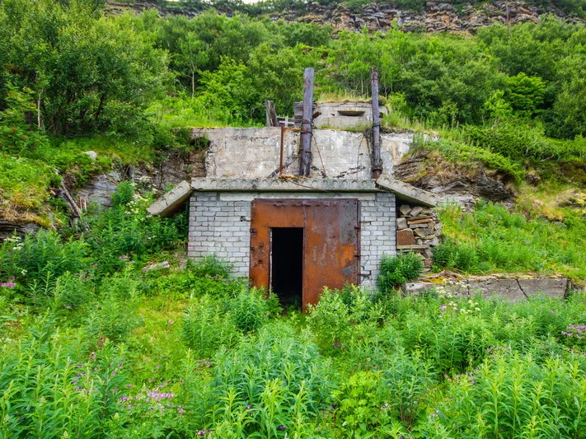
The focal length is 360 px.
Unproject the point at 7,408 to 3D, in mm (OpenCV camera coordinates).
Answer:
(-2109, 1398, 2702)

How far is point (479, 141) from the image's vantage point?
1392cm

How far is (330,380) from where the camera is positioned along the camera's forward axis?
3842mm

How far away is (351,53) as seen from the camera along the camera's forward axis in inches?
860

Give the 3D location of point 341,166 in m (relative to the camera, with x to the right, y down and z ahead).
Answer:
(1.74, -1.89, 12.98)

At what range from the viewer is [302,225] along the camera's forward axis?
8194 millimetres

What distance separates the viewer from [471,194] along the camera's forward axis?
1244cm

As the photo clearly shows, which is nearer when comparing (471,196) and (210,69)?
(471,196)

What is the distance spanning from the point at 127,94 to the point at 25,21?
2.64m

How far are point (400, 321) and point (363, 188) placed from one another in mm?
3048

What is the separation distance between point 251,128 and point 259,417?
1087 centimetres

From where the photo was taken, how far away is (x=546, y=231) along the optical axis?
11495 millimetres

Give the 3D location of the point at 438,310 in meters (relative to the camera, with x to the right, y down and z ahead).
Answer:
(2.56, 1.61, 6.35)

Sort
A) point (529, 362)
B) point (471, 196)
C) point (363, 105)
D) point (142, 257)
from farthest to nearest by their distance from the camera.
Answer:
1. point (363, 105)
2. point (471, 196)
3. point (142, 257)
4. point (529, 362)

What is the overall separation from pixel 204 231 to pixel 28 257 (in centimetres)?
325

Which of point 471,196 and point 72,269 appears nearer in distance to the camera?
point 72,269

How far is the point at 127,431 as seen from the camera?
9.19 feet

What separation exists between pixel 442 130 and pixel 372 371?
13.0 m

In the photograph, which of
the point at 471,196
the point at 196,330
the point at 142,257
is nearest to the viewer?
the point at 196,330

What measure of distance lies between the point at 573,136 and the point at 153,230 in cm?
1784

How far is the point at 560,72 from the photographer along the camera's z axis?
18546 mm

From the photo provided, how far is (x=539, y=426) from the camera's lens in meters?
2.93

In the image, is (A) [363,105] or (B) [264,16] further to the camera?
(B) [264,16]
